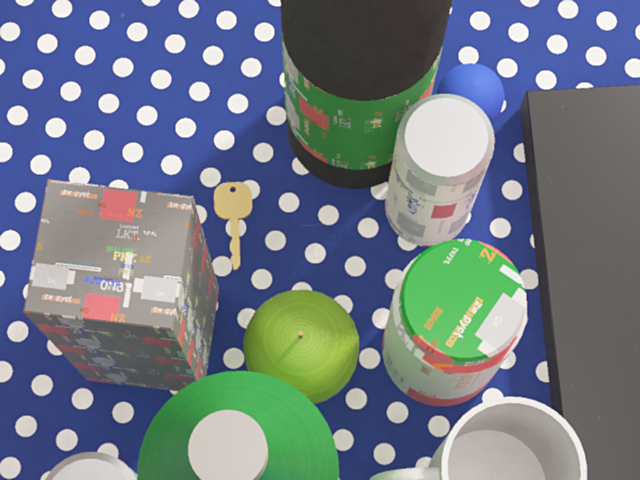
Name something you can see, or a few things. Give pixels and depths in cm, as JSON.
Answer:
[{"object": "key", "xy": [233, 211], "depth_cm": 87.2}, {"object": "box", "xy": [124, 284], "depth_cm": 66.1}]

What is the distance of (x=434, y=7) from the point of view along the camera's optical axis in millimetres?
656

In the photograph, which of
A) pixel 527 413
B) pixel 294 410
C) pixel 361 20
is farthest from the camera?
pixel 527 413

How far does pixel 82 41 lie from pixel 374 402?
11.96 inches

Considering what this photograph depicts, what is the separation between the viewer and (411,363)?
752 mm

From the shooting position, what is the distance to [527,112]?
0.866m

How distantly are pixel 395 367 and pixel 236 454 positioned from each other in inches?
11.33

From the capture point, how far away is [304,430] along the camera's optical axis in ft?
1.920

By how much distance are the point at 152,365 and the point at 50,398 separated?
11.2 cm

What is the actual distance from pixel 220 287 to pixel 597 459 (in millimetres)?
251

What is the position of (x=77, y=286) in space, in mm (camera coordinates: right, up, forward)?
(-116, -22, 661)

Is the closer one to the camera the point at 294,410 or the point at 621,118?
the point at 294,410

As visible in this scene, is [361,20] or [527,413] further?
[527,413]

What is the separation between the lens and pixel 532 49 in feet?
2.973

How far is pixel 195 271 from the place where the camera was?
2.367 ft

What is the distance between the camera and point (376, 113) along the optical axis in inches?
29.55

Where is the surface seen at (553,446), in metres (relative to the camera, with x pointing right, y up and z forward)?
(0.131, -0.116, 0.775)

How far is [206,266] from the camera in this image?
77.2cm
